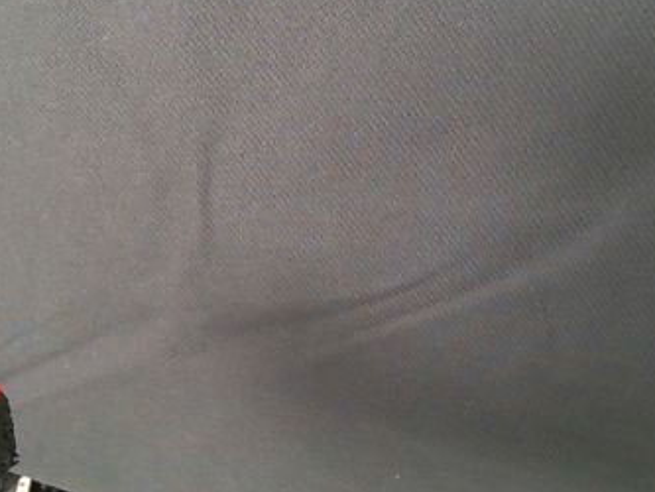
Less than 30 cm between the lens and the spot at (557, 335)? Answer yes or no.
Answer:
yes
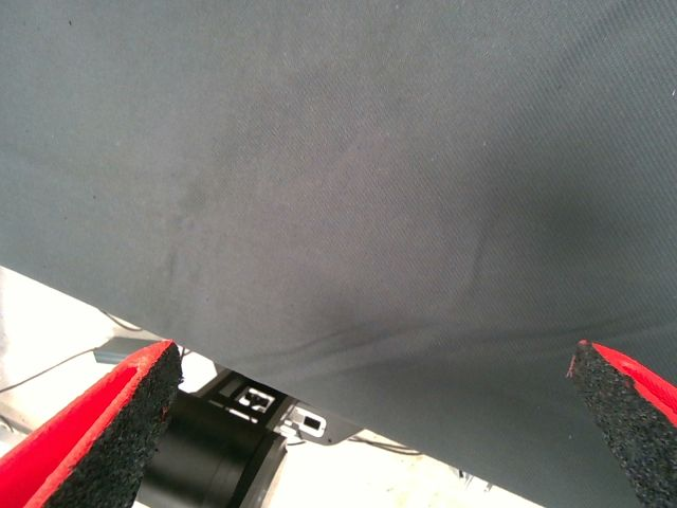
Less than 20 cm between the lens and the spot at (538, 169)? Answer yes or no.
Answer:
yes
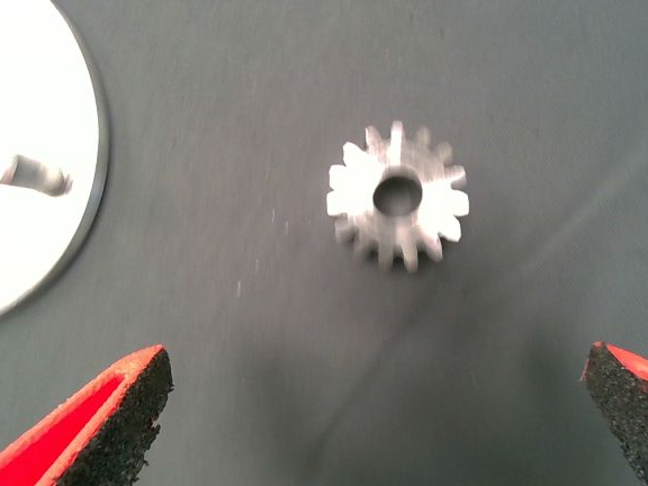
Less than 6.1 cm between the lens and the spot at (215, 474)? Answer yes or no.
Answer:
no
